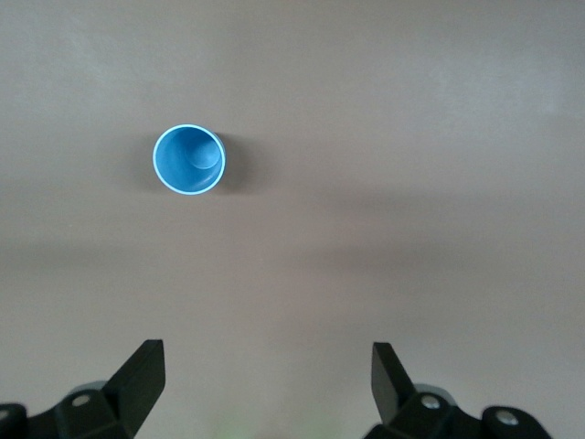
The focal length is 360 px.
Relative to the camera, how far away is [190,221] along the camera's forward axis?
52.1 centimetres

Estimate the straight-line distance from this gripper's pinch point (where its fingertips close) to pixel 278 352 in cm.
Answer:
45.9

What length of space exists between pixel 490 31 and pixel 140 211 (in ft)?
1.829

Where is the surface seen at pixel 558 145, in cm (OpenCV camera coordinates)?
(40.8, -11.6, 54.3)

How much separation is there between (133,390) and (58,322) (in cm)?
53.1

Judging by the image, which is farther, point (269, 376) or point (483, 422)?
point (269, 376)

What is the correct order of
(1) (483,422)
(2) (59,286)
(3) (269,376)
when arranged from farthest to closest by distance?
1. (3) (269,376)
2. (2) (59,286)
3. (1) (483,422)

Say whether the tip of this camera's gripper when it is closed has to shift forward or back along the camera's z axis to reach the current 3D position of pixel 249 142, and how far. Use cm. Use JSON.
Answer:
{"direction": "forward", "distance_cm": 33.5}

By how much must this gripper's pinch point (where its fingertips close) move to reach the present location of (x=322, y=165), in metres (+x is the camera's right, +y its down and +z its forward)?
(0.051, -0.140, 0.354)

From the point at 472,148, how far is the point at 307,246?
0.951ft

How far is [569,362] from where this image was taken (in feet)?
2.149

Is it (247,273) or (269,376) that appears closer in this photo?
(247,273)

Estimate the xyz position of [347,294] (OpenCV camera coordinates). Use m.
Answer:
(0.086, 0.119, 0.576)

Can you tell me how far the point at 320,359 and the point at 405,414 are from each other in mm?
538

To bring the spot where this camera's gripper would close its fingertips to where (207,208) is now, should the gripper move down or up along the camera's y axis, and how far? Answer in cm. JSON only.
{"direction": "up", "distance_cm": 7.7}

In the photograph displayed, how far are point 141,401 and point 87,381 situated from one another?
0.565 meters

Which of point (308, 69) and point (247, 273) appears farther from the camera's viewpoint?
point (247, 273)

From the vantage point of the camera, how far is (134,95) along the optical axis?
1.538 ft

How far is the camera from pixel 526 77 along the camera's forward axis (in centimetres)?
51.1

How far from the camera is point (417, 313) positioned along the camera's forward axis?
59.8 centimetres

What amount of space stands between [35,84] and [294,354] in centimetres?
54.3

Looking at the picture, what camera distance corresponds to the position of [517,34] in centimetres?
49.4

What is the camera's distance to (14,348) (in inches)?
21.50

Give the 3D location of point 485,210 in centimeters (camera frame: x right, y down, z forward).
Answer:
(30.4, -1.6, 56.0)

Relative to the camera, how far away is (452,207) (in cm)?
55.3

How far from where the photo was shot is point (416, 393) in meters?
0.112

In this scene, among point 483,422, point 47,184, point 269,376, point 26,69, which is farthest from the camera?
point 269,376
